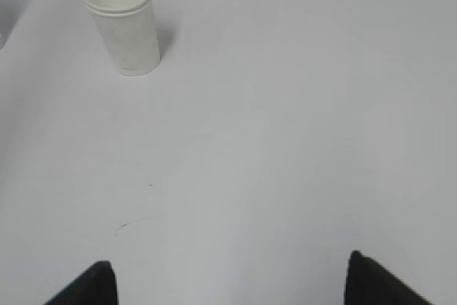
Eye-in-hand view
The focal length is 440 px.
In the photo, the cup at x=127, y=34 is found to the left of the gripper.
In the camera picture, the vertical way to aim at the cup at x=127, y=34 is up.
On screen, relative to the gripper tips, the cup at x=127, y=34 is higher.
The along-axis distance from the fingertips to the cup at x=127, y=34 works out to 36.8 centimetres.
